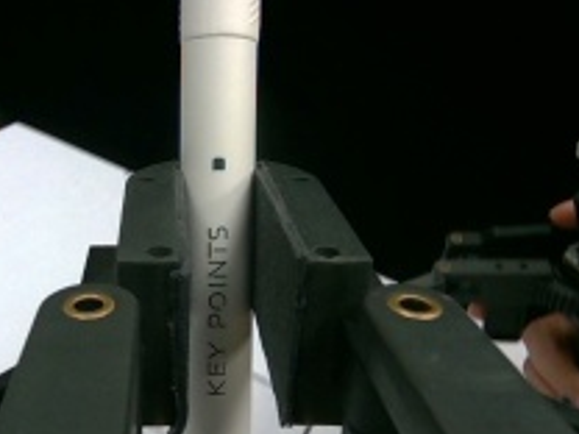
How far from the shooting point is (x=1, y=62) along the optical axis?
114.1 cm

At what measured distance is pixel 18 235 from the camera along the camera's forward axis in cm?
40.9

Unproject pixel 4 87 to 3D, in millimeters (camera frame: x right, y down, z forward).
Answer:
(-581, -268, 1164)

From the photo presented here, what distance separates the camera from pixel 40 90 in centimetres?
109.6

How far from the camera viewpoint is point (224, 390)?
9.6 centimetres

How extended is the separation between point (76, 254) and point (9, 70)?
0.89m

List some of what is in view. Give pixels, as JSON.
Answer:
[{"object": "pen", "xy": [218, 187]}]

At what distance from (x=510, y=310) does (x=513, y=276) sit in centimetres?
2.3

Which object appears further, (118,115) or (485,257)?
(118,115)

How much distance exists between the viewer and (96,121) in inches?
40.71

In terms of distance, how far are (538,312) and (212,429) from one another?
0.840 feet

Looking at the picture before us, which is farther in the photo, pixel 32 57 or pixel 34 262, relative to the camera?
pixel 32 57

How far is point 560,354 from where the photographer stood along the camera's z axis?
300mm

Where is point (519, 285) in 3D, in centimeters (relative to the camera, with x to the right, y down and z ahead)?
(10.1, 3.1, 29.4)

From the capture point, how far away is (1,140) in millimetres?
512

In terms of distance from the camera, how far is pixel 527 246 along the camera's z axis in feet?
1.01

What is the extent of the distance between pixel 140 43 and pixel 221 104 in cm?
90.8

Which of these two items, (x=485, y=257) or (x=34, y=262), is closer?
(x=485, y=257)
